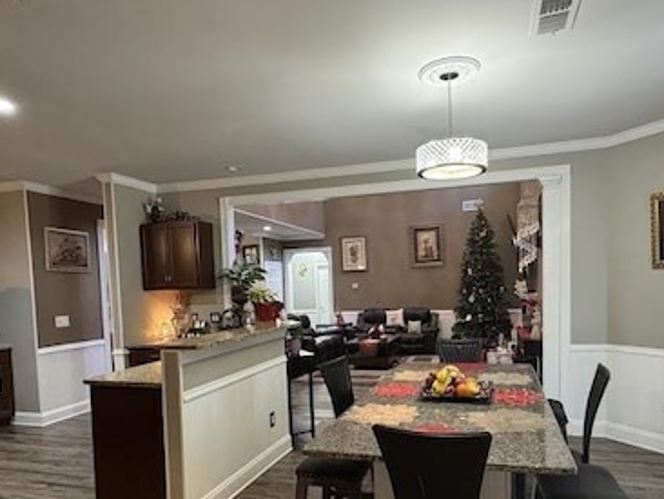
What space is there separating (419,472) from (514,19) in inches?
80.0

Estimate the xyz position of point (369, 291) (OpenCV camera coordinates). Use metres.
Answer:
(0.81, 0.93, 10.34)

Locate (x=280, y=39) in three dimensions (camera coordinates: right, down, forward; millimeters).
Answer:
(-237, -986, 2555)

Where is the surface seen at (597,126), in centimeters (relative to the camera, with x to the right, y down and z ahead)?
(210, -94, 394)

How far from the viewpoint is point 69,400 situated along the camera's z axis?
5.60 meters

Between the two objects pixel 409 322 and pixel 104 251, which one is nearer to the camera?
pixel 104 251

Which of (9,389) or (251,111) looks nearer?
(251,111)

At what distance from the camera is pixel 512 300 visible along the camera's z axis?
8765 mm

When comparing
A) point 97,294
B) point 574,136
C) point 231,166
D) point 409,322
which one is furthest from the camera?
point 409,322

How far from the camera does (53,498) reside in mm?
3291

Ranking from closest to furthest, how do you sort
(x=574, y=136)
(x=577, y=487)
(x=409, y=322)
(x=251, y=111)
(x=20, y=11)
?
(x=577, y=487)
(x=20, y=11)
(x=251, y=111)
(x=574, y=136)
(x=409, y=322)

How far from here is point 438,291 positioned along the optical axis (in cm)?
978

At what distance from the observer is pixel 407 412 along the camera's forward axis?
226cm

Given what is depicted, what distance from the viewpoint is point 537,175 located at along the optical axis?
448cm

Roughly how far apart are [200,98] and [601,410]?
404cm

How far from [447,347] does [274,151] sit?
7.39 ft

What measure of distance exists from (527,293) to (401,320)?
9.56 feet

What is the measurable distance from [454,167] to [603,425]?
2.84 m

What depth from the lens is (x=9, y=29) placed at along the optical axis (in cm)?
243

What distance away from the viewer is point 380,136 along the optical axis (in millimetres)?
4160

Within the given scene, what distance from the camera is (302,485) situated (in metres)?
2.22

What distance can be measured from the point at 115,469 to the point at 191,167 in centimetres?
298
